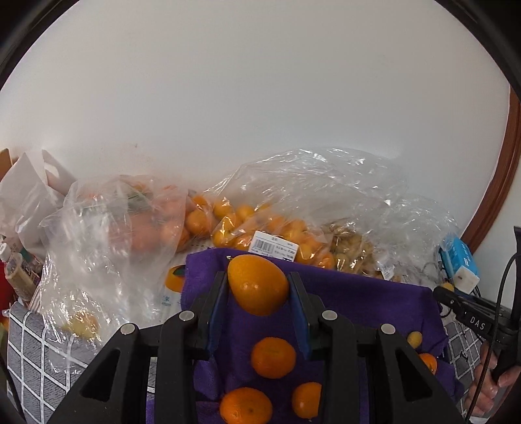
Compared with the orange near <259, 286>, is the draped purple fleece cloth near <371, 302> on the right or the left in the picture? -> Right
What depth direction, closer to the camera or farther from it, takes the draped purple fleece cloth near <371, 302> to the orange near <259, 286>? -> Closer
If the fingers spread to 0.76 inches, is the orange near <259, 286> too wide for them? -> Yes
